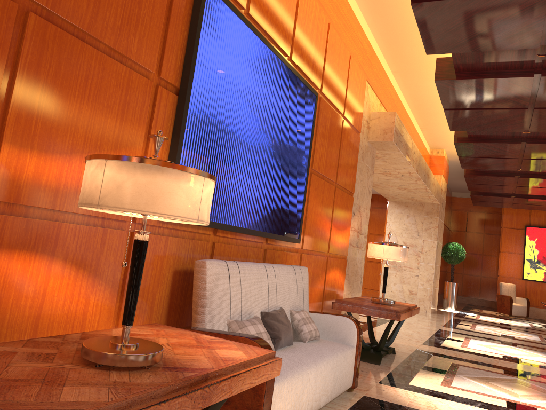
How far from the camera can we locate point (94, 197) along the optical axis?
1.48 meters

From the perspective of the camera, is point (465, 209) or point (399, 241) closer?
point (399, 241)

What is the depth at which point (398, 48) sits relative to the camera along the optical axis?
6.92 metres

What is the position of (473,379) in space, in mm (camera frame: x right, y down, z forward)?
(2057, 1983, 4841)

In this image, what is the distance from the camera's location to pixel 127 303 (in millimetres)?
1608

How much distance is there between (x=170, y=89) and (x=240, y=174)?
2.81 ft

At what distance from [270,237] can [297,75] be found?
4.66 feet

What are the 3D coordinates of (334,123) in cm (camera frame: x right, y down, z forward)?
(67, -69, 521)

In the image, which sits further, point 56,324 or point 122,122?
point 122,122

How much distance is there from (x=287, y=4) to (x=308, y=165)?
1439mm

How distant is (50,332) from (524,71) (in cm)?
530

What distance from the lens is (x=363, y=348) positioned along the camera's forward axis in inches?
206

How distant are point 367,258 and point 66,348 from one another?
12.8 metres

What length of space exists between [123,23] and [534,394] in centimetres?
484

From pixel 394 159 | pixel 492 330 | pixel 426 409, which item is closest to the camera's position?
pixel 426 409

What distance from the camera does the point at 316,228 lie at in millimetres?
4920

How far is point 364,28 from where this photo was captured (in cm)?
623

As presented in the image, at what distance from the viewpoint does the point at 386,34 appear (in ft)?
21.5

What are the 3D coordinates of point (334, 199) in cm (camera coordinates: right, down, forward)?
(70, 16, 540)

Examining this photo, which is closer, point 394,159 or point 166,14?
point 166,14

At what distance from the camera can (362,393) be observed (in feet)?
12.5

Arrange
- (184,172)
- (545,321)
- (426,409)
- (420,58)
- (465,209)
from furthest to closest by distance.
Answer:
(465,209) > (545,321) > (420,58) > (426,409) > (184,172)

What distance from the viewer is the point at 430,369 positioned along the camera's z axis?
5060 mm
